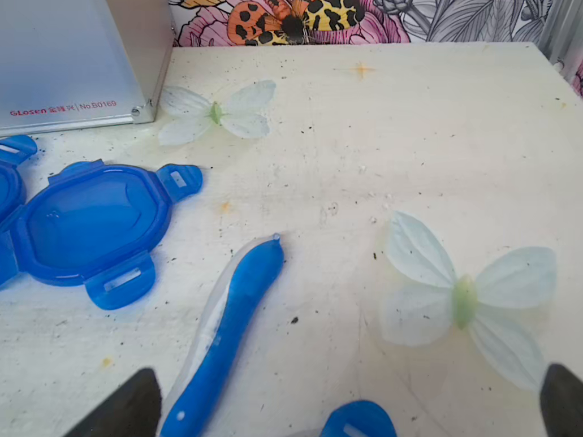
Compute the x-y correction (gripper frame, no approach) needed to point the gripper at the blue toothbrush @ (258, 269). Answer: 2.0 inches left, 2.2 inches down.
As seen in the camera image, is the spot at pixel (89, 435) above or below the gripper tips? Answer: Below.
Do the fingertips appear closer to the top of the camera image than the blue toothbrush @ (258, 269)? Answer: No.
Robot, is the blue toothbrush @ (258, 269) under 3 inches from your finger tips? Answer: No.
